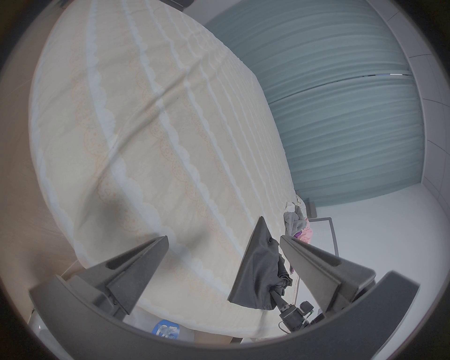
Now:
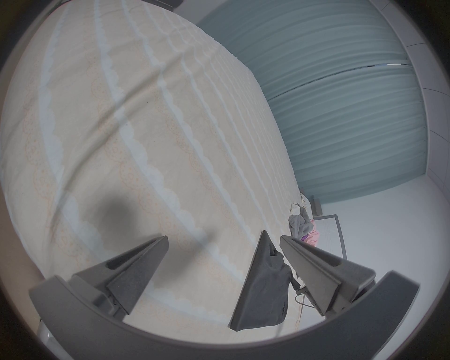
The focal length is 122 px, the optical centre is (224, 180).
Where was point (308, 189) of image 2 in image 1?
[304, 192]
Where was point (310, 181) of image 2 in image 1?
[306, 184]
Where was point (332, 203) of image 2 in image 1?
[327, 206]
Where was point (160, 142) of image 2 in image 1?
[187, 130]
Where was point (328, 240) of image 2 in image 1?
[322, 241]
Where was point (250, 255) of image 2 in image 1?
[249, 235]
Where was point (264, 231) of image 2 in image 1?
[261, 217]
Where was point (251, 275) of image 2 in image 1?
[251, 253]
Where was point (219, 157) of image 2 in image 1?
[227, 148]
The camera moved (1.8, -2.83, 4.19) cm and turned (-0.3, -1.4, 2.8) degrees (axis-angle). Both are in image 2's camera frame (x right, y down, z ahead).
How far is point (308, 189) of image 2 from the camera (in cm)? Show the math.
Same point in image 1: (304, 192)
Lens distortion: too large to triangulate
Depth by eye ≈ 160.2 cm
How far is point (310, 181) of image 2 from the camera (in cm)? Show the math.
Same point in image 1: (306, 184)
Lens distortion: too large to triangulate
Depth by eye ≈ 152.5 cm
